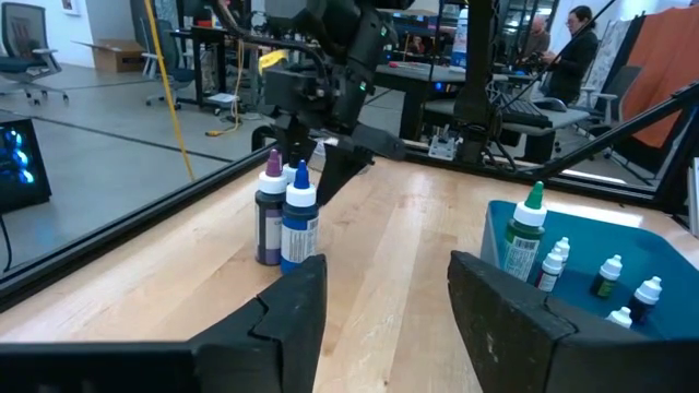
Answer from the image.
Which is closest to the camera between point (466, 143) and the green-tipped bottle located at (528, 236)? Answer in a sentence. The nearer one is the green-tipped bottle located at (528, 236).
How much more distant from the viewpoint is point (352, 194) than point (480, 329)? Answer in a sentence. Point (352, 194) is 465 mm farther back.
Range to point (22, 171)? Answer in a sentence. The depth is 1839 mm.
Point (466, 143) and the green-tipped bottle located at (528, 236): distance? Tell me briefly. Estimated: 416 mm.
Say the depth of point (473, 322). Answer in a sentence. Its depth is about 87 mm.
Range to point (549, 131)? Tell me briefly. 879 mm or so.
